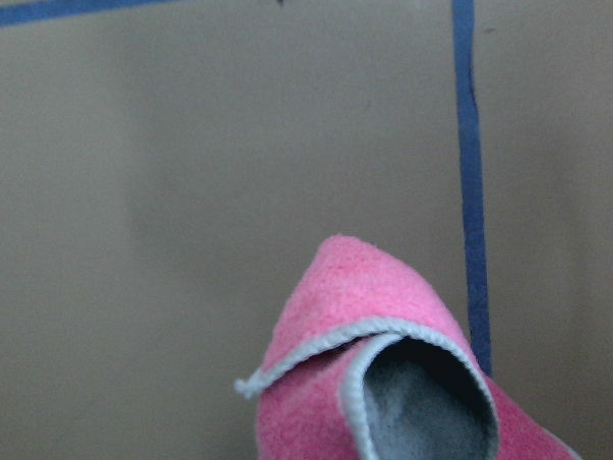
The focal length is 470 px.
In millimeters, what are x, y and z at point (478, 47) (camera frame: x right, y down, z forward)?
(80, -86, 220)

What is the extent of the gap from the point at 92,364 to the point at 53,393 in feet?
0.10

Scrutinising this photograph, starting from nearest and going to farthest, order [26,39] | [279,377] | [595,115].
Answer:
[279,377] → [595,115] → [26,39]

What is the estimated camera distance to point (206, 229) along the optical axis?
0.24 m

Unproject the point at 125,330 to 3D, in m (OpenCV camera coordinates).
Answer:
(-0.098, 0.054, 0.254)

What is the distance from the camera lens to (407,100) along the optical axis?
0.23 m

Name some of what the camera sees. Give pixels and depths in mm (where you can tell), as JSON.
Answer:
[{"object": "desktop", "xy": [181, 189], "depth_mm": 243}, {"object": "folded cloth", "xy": [373, 394]}]

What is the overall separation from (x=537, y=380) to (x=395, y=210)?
4.29 inches

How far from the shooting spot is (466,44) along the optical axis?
0.724 feet

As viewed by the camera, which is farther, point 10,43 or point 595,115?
point 10,43

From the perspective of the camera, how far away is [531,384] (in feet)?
0.76

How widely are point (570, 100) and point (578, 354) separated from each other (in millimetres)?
122

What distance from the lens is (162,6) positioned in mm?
234

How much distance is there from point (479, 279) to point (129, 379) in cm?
19.2

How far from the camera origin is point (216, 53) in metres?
0.23

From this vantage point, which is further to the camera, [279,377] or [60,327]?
[60,327]

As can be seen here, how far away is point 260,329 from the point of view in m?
0.25

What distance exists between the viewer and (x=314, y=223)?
23.7cm
